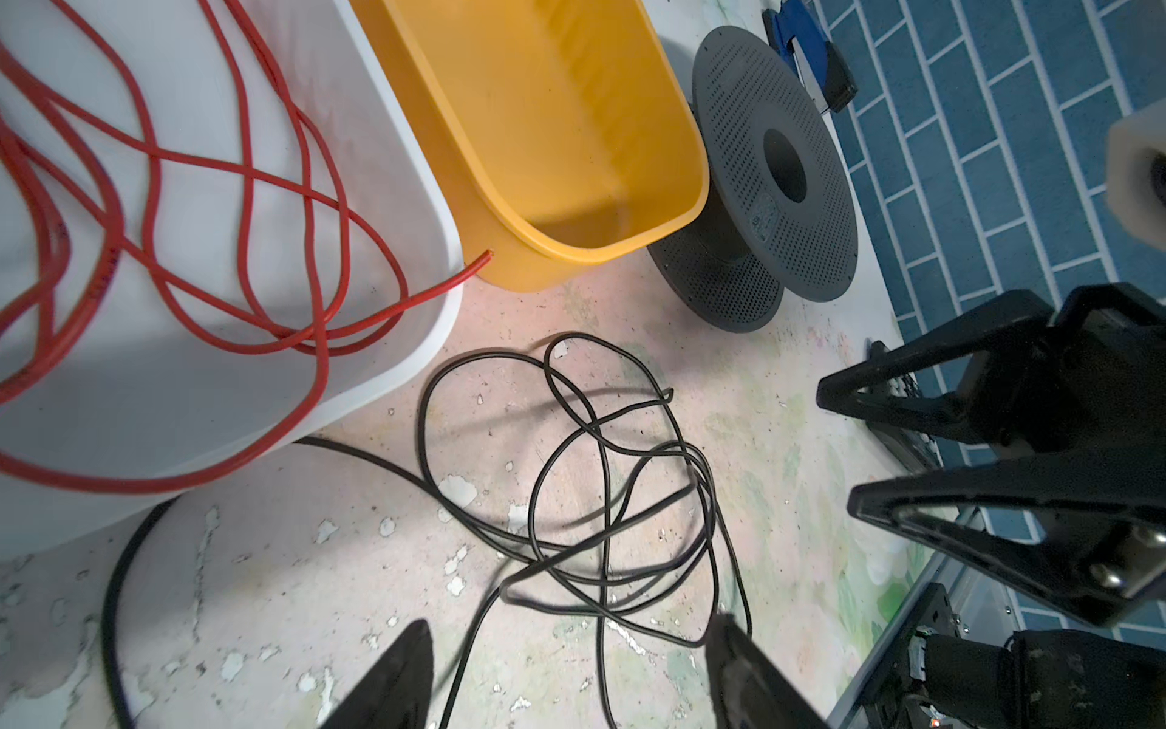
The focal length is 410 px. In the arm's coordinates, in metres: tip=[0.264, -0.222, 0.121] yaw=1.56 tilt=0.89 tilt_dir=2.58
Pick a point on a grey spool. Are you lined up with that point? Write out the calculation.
Grey spool: at (771, 236)
Where the gripper would land if lowered straight down: (427, 576)
Gap right in the image ≈ 0.187 m
Gap up in the image ≈ 0.190 m
Image right, in the arm's axes = (cos(yaw), sin(yaw)) = (cos(1.56), sin(1.56)) = (0.011, 1.000)
Image up, in the arm's axes = (-sin(yaw), cos(yaw)) = (-1.000, 0.011)
Move = gap right × image right + gap up × image up = 0.187 × (0.011, 1.000) + 0.190 × (-1.000, 0.011) = (-0.188, 0.189) m
New position = tip + move = (0.264, -0.222) + (-0.188, 0.189) = (0.076, -0.033) m
Length of the move = √((-0.188)² + 0.189²) = 0.267 m
Lined up (within 0.02 m)? 0.267 ≥ 0.02, so no
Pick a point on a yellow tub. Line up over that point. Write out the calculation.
Yellow tub: at (536, 89)
Where the gripper would land if lowered straight down: (427, 576)
Gap right in the image ≈ 0.045 m
Gap up in the image ≈ 0.281 m
Image right, in the arm's axes = (cos(yaw), sin(yaw)) = (cos(1.56), sin(1.56)) = (0.011, 1.000)
Image up, in the arm's axes = (-sin(yaw), cos(yaw)) = (-1.000, 0.011)
Move = gap right × image right + gap up × image up = 0.045 × (0.011, 1.000) + 0.281 × (-1.000, 0.011) = (-0.281, 0.048) m
New position = tip + move = (0.264, -0.222) + (-0.281, 0.048) = (-0.017, -0.174) m
Length of the move = √((-0.281)² + 0.048²) = 0.285 m
Lined up before moving (within 0.02 m)? 0.285 ≥ 0.02, so no
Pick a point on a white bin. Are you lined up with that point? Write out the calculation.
White bin: at (147, 403)
Where the gripper would land if lowered straight down: (427, 576)
Gap right in the image ≈ -0.103 m
Gap up in the image ≈ 0.061 m
Image right, in the arm's axes = (cos(yaw), sin(yaw)) = (cos(1.56), sin(1.56)) = (0.011, 1.000)
Image up, in the arm's axes = (-sin(yaw), cos(yaw)) = (-1.000, 0.011)
Move = gap right × image right + gap up × image up = -0.103 × (0.011, 1.000) + 0.061 × (-1.000, 0.011) = (-0.062, -0.102) m
New position = tip + move = (0.264, -0.222) + (-0.062, -0.102) = (0.202, -0.324) m
Length of the move = √((-0.062)² + (-0.102)²) = 0.119 m
Lined up (within 0.02 m)? 0.119 ≥ 0.02, so no
